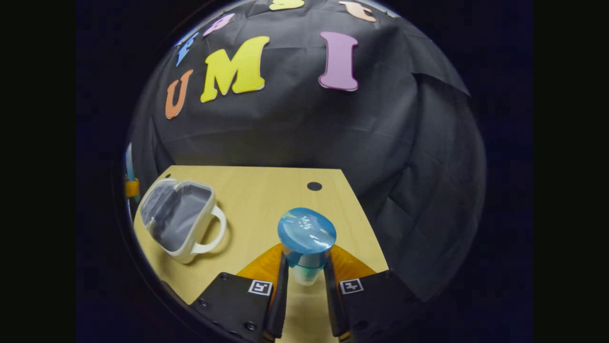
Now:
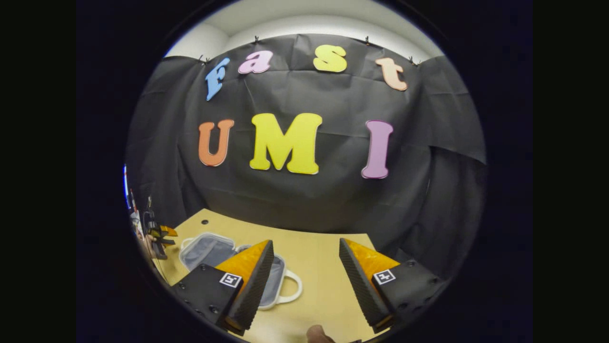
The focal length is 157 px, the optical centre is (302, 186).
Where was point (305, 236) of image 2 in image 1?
[254, 167]
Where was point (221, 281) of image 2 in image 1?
on the gripper
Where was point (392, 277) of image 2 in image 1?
on the gripper
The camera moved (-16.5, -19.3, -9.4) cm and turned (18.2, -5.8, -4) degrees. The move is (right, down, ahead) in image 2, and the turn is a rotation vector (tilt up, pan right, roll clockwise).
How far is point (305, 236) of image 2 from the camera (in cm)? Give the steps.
Same point in image 1: (254, 167)
Lens distortion: too large to triangulate
Depth ≈ 80.8 cm
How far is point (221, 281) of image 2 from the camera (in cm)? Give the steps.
Same point in image 1: it moves with the camera, so can't triangulate
Depth ≈ 6.7 cm
